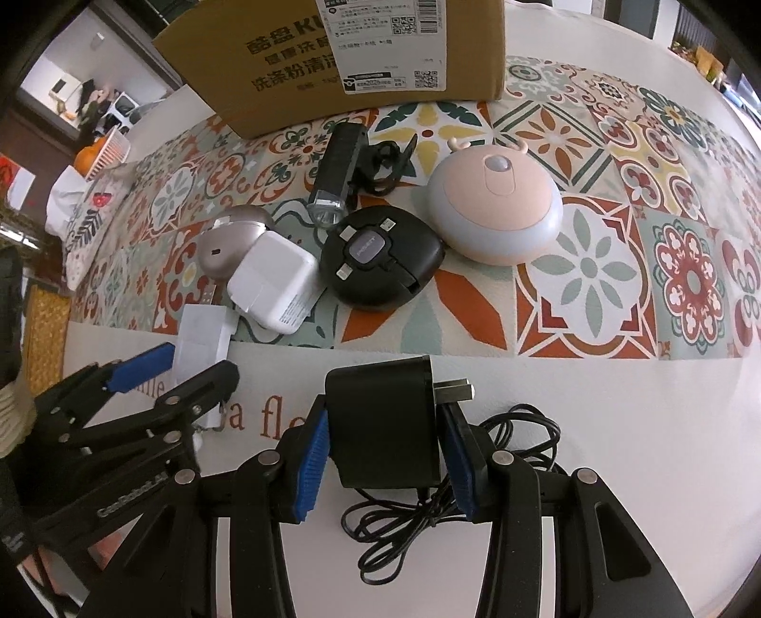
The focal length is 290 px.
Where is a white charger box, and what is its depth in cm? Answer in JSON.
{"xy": [276, 286], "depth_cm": 13.8}
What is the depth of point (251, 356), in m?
0.167
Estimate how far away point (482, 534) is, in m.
0.116
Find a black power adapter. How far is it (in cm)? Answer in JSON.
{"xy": [381, 406], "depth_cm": 10.2}
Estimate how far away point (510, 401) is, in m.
0.128
